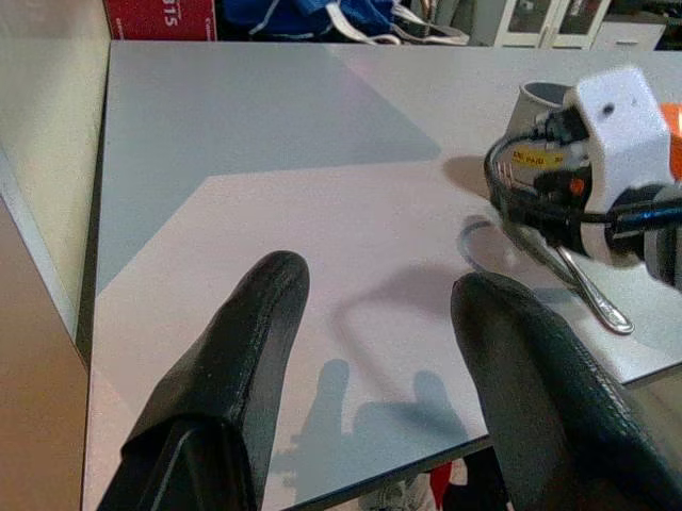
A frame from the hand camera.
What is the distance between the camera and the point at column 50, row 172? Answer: Depth: 23.6cm.
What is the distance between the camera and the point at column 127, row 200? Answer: Depth: 33.7cm.
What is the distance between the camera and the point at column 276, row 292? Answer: Depth: 8.2cm.
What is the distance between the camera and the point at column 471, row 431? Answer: Depth: 21.8cm.
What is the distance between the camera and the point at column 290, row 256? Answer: Depth: 10.0cm.
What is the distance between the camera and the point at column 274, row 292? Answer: Depth: 8.1cm.
